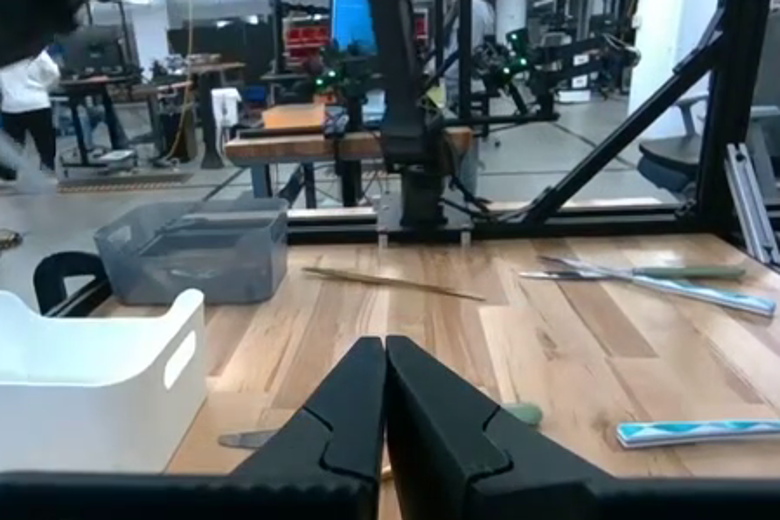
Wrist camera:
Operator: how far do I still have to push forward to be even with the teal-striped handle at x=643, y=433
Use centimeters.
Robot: 19.0
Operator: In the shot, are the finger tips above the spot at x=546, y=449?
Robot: yes
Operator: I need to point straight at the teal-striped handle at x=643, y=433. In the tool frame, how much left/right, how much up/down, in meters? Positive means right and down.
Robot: (+0.175, +0.156)
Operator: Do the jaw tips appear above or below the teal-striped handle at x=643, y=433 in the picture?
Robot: above
